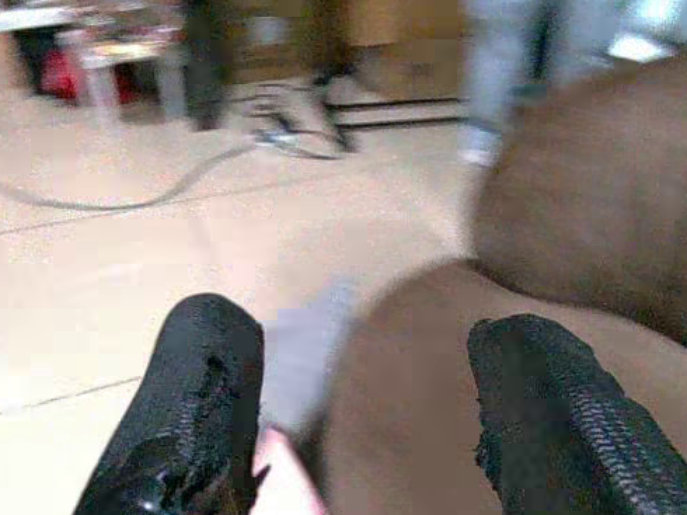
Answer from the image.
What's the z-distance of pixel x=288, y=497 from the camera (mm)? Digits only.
582

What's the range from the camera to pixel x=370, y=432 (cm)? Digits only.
57.4

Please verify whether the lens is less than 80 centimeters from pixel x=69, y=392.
no

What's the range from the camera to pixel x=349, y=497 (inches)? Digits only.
21.2

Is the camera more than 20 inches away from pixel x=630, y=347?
yes

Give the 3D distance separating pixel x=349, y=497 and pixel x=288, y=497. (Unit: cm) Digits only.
8.0

